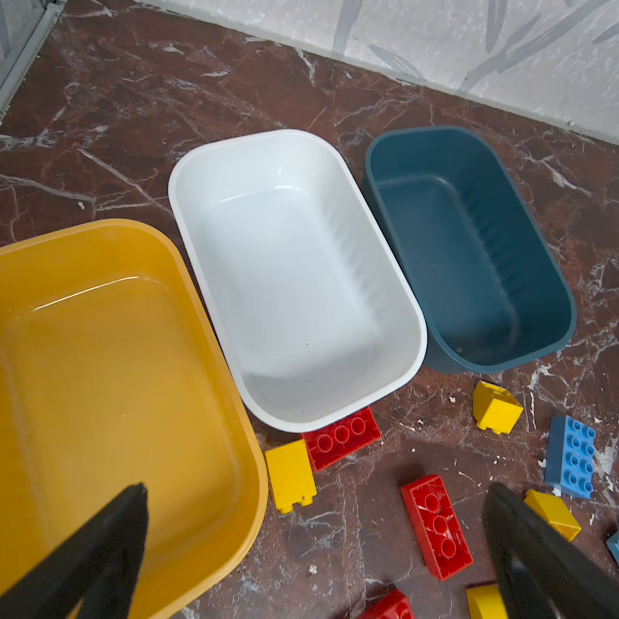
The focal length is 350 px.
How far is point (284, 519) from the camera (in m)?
0.281
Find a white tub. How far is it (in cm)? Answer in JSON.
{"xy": [311, 302], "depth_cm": 34.5}
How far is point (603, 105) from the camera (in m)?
0.549
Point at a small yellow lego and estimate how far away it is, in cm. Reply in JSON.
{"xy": [290, 471], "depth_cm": 26.4}
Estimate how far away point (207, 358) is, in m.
0.292
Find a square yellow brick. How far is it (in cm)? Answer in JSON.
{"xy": [497, 407], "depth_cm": 32.4}
